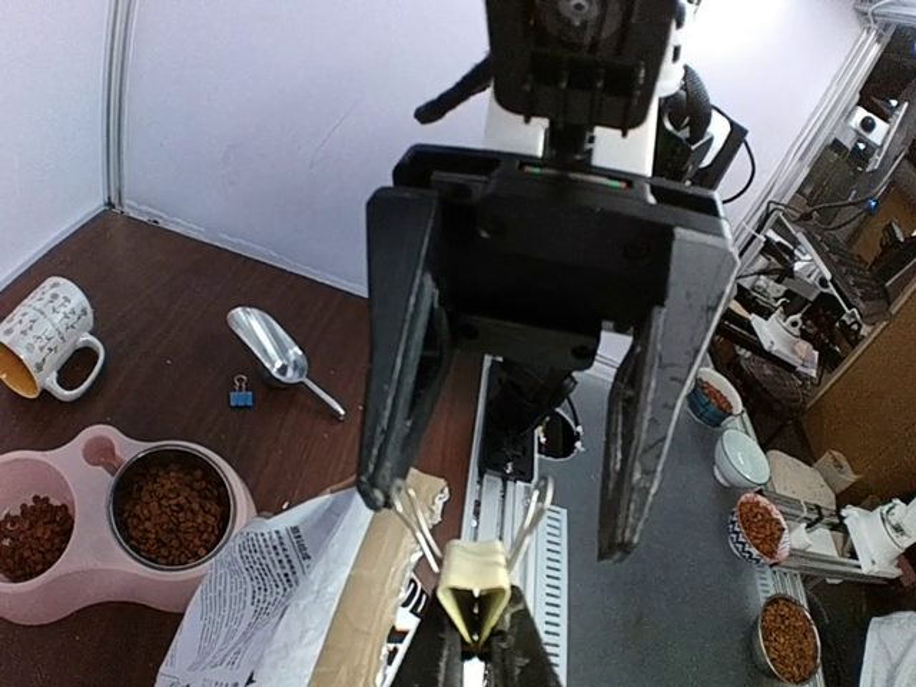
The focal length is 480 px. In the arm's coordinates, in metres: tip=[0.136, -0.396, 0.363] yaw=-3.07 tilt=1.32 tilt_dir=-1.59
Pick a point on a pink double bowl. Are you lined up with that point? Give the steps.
Pink double bowl: at (96, 571)
Where the gripper would land if it went straight down: (476, 608)
Error right in the image ≈ -0.218 m
Error up in the image ≈ 0.064 m
Image right, in the arm's axes = (cos(yaw), sin(yaw)) = (cos(-3.07), sin(-3.07)) = (-0.997, -0.072)
Image up, in the arm's axes = (-sin(yaw), cos(yaw)) = (0.072, -0.997)
Move = error right * image right + error up * image up = -0.218 * (-0.997, -0.072) + 0.064 * (0.072, -0.997) = (0.222, -0.048) m
New position = tip + move = (0.136, -0.396) + (0.222, -0.048) = (0.358, -0.444) m
Length of the move = sqrt(0.222^2 + (-0.048)^2) = 0.227 m
Lined up (within 0.02 m)? 0.227 >= 0.02, so no
